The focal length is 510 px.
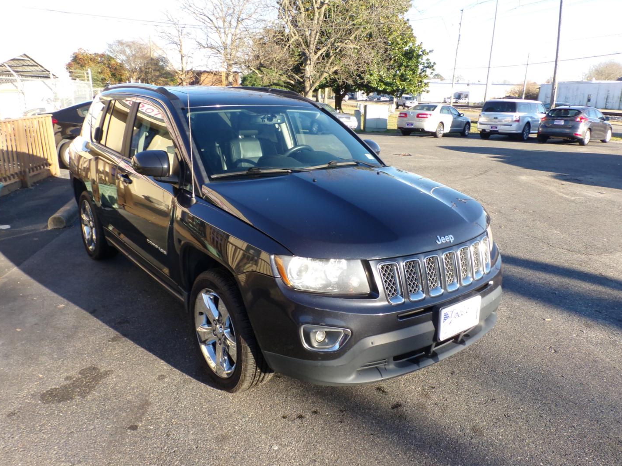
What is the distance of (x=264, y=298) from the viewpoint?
274cm

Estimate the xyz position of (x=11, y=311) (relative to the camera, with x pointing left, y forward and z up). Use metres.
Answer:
(2.66, 4.49, -0.70)

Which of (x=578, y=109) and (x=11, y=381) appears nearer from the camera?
(x=11, y=381)

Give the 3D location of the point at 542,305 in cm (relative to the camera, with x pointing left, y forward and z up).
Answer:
(-213, 464, -66)

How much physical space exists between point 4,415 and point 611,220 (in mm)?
8253

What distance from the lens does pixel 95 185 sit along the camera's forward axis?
501 centimetres

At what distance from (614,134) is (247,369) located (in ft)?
98.0

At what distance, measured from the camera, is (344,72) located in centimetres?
2714

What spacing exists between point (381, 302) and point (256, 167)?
1.49 metres

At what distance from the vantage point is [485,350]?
3828 millimetres

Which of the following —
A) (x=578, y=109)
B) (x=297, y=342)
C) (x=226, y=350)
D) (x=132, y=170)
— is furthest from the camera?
(x=578, y=109)

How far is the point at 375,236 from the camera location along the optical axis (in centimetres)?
280

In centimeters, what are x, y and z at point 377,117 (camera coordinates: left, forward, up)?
(-360, 2748, 626)

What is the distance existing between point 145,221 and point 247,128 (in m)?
1.09

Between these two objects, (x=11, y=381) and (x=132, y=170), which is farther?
(x=132, y=170)

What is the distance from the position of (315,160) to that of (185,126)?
3.33ft

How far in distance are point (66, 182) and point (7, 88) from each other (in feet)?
65.3

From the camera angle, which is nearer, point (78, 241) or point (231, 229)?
point (231, 229)

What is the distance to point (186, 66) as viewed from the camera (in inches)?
1418

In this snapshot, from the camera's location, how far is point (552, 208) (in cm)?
864

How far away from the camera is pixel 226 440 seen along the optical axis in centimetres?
281

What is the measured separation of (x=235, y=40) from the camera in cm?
2669

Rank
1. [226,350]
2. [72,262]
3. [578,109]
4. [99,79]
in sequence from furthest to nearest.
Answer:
[99,79] > [578,109] > [72,262] > [226,350]
